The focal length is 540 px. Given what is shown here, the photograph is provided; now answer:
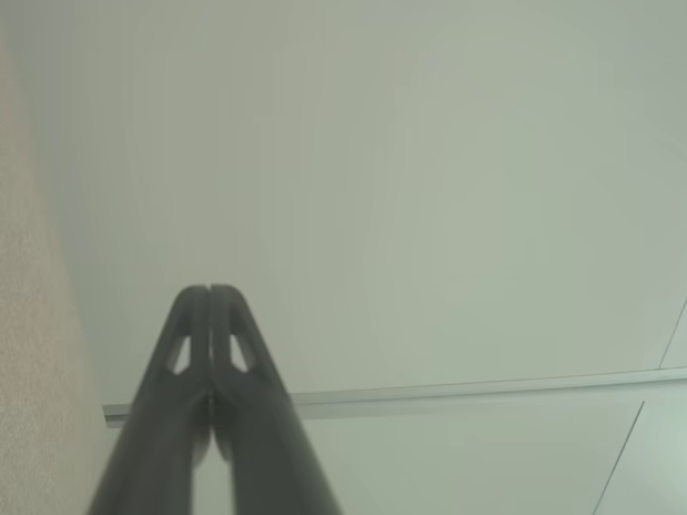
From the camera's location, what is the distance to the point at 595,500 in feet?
3.987

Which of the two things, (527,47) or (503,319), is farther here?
(503,319)

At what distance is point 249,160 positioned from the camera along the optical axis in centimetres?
76.2

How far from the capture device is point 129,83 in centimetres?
67.1

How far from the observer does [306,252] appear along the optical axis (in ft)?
2.808

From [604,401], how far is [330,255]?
64.7 cm

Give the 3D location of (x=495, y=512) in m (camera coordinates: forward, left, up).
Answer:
(1.270, -0.323, -0.555)

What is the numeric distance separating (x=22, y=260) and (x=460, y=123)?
641 mm

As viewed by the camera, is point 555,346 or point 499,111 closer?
point 499,111

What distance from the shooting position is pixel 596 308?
0.971 meters

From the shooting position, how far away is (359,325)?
0.949 meters

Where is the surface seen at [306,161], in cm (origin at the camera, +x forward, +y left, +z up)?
(78.6, 5.3, 13.8)

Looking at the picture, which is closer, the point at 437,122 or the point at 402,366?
the point at 437,122

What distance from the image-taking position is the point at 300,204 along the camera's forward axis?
816 millimetres

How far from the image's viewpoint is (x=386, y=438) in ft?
3.589

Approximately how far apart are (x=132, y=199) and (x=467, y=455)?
0.843m

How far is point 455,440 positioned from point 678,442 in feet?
1.368

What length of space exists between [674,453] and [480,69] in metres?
0.874

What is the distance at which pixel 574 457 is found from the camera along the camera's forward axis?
119.6 cm

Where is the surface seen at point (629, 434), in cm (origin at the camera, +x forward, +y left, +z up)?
(115.5, -53.1, -33.6)

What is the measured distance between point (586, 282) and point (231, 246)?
56.1 cm
